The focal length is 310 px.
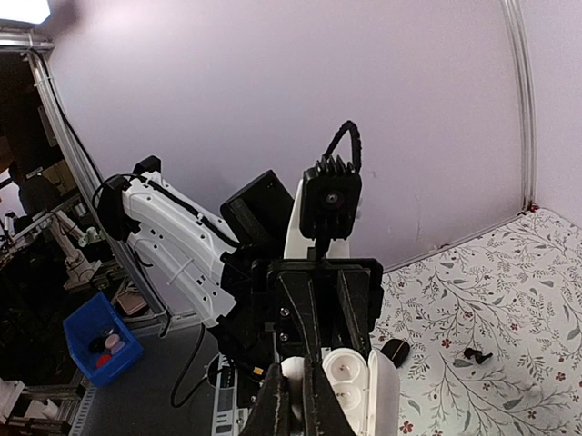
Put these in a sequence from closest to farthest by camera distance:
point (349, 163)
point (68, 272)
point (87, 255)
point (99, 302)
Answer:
point (349, 163)
point (99, 302)
point (68, 272)
point (87, 255)

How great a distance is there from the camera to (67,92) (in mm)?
494

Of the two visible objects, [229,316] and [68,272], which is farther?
[68,272]

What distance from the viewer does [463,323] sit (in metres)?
0.47

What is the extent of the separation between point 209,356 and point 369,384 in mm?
539

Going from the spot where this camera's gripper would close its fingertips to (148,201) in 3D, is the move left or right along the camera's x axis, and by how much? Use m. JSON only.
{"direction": "left", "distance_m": 0.185}

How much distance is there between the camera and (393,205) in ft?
2.21

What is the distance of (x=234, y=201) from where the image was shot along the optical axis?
0.908 ft

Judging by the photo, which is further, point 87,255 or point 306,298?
point 87,255

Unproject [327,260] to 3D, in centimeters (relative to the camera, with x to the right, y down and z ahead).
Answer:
(2.6, 3.2, 22.7)

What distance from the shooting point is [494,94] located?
0.58 meters

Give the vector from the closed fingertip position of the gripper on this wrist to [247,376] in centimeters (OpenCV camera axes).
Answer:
(-8.0, 23.0, 40.0)

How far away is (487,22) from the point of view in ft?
1.66

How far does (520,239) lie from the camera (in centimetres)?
57.8

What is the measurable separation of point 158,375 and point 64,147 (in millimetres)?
526

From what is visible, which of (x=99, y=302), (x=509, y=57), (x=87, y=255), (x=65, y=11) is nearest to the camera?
(x=65, y=11)

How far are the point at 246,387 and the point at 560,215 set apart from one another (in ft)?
2.69

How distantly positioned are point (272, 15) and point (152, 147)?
346mm

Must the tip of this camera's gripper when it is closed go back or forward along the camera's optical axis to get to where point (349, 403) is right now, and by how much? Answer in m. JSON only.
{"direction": "forward", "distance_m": 0.038}

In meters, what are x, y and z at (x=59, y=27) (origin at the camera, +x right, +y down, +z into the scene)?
(-0.482, -0.391, 0.431)

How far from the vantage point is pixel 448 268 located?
1.960 ft

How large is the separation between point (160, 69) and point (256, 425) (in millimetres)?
605

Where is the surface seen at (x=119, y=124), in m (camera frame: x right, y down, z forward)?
(-0.348, -0.185, 0.541)

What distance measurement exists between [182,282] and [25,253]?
11.424 ft

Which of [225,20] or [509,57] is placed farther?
[509,57]

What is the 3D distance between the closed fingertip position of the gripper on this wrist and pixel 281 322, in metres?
0.11

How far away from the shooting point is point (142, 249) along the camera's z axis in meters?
0.43
